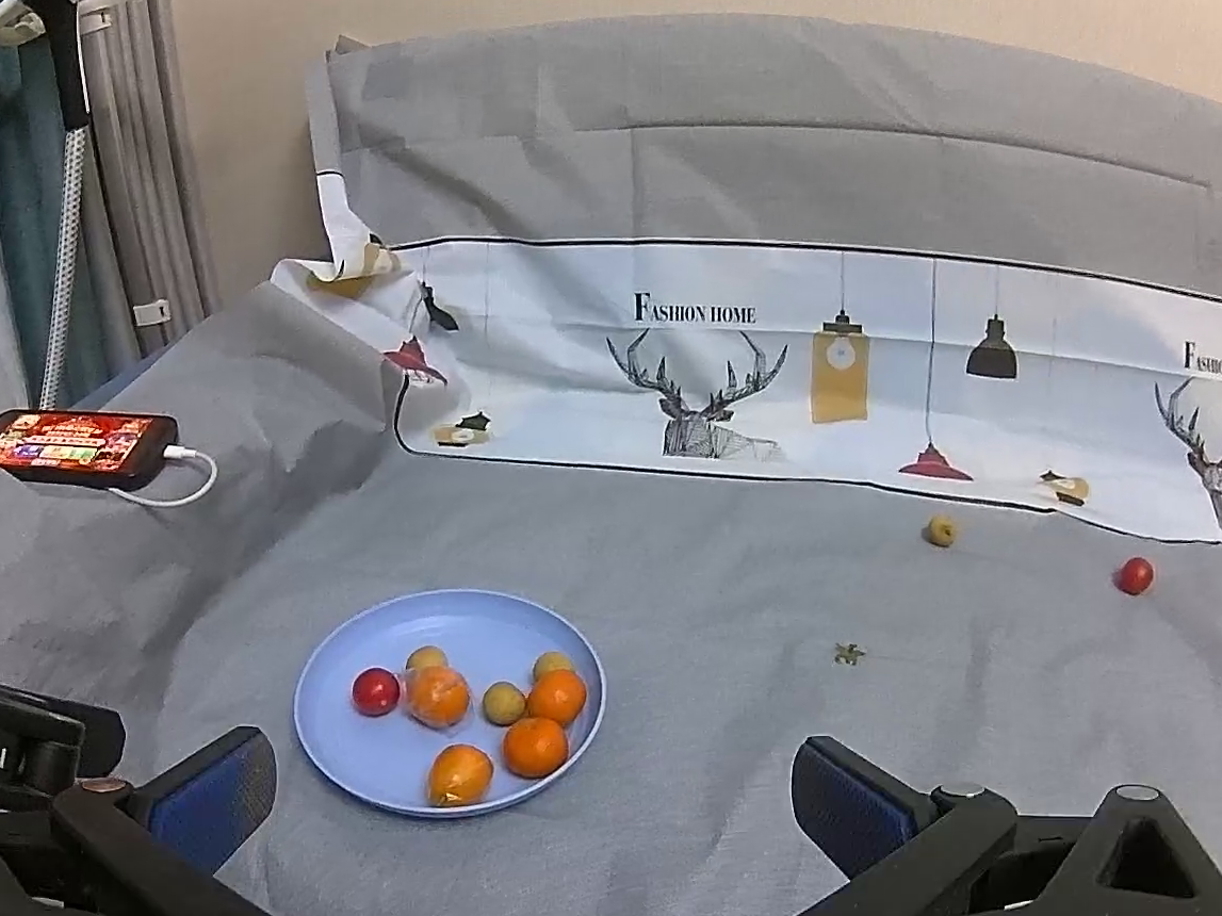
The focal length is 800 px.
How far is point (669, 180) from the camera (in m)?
0.743
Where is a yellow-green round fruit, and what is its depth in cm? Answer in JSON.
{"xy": [504, 704], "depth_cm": 49.4}
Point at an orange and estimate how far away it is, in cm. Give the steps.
Position in the image: (534, 748)
Edges: (505, 762), (564, 732)
Size in pixels = √((564 − 505)² + (762 − 732)²) = 66 px
Real size ≈ 3.9 cm
Distance from the camera = focal length × real size / size in pixels = 800 × 3.9 / 66 = 47.3 cm
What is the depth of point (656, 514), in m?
0.692
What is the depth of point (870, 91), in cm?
64.9
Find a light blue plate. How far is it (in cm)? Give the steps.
Position in the image: (492, 637)
Edges: (294, 704), (603, 704)
Size in pixels = 603 − 294 = 309 px
Real size ≈ 19.8 cm
Distance from the camera = focal length × real size / size in pixels = 800 × 19.8 / 309 = 51.3 cm
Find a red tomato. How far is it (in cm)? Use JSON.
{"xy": [374, 690], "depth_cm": 50.0}
